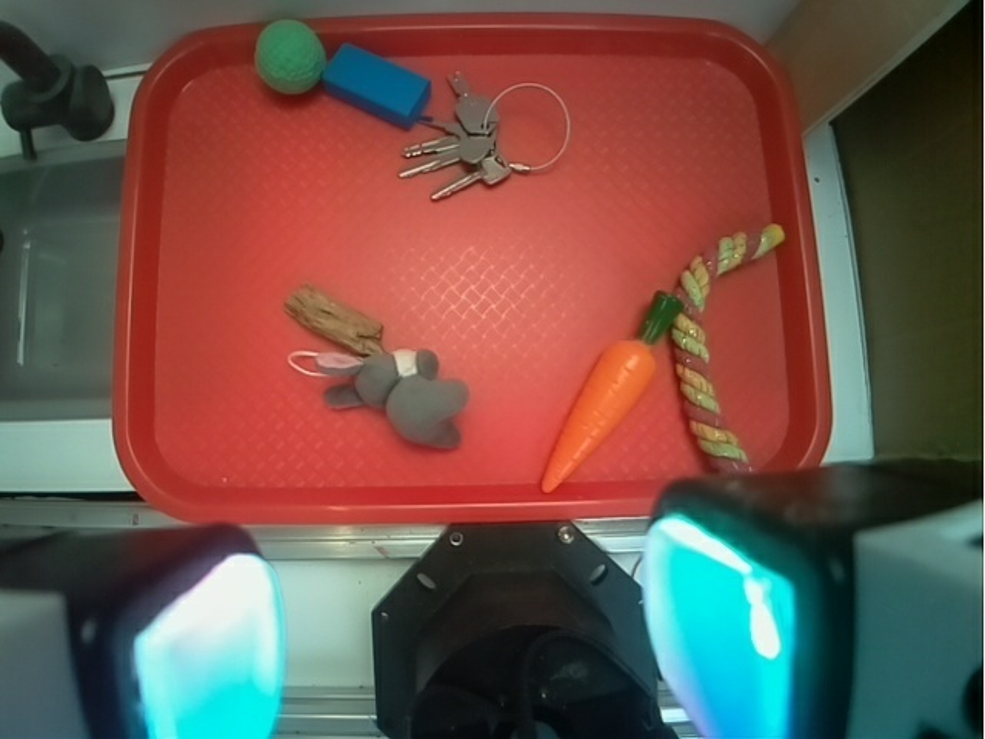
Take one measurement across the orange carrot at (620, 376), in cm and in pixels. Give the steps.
True size ≈ 12.3 cm
Edges: (558, 485), (667, 294)
Apparent size = √((667 - 558)² + (485 - 294)²) = 220 px
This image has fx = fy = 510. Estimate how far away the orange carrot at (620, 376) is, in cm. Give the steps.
Distance from the camera = focal length · true size / apparent size = 510 · 12.3 / 220 = 28.5 cm
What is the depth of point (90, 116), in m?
0.29
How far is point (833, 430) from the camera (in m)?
0.31
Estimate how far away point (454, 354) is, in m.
0.30
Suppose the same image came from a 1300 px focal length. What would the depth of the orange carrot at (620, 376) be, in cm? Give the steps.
Distance from the camera = focal length · true size / apparent size = 1300 · 12.3 / 220 = 72.7 cm
